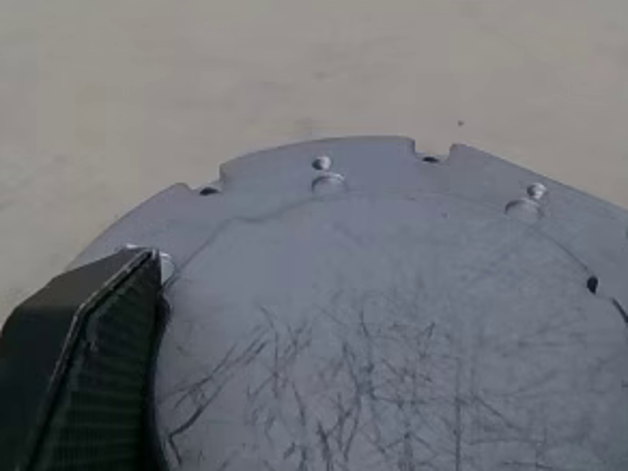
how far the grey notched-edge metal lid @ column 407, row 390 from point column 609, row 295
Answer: 1.1 inches.
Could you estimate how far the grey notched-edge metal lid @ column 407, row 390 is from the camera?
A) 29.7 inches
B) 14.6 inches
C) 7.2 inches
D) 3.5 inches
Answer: D)
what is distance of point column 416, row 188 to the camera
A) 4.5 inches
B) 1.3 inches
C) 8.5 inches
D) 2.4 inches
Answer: A)
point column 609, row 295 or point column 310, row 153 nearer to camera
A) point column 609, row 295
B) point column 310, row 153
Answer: A)
